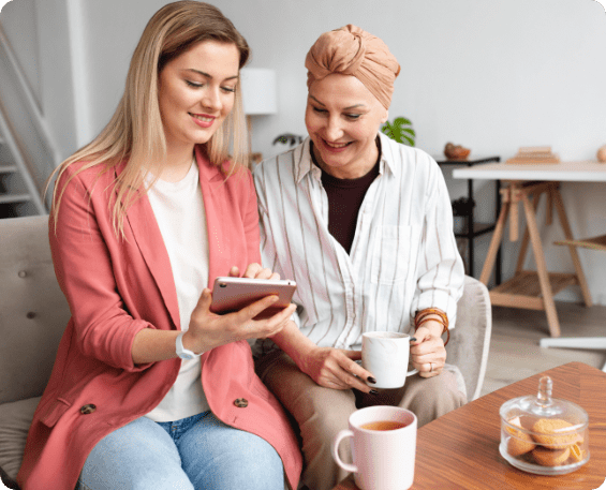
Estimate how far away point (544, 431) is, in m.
0.798
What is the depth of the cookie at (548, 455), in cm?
78.5
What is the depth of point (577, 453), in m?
0.793
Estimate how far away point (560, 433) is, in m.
0.789
